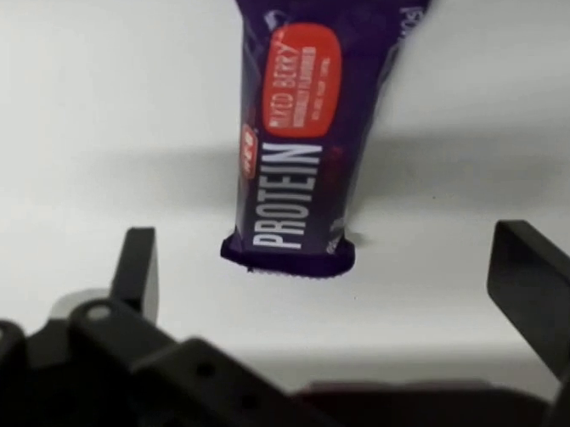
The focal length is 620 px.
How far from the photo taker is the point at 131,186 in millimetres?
222

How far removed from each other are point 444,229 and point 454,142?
49mm

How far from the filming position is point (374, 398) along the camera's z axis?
100mm

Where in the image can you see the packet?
(303, 92)

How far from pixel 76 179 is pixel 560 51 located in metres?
0.158

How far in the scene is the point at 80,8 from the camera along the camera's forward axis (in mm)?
159

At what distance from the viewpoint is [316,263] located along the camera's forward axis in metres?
0.239

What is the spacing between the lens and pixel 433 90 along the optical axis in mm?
188

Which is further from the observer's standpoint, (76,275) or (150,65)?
(76,275)

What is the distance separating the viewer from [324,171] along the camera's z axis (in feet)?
0.637

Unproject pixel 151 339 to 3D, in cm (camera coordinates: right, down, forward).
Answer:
(-2.3, 2.2, 10.7)

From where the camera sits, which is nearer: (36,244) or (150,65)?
(150,65)

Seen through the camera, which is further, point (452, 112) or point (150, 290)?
point (452, 112)

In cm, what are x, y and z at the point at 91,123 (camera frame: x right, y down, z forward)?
(-6.3, -2.9, 19.6)

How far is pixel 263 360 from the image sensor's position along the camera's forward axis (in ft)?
1.145

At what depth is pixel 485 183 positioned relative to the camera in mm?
224

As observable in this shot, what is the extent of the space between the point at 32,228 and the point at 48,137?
5.9 cm
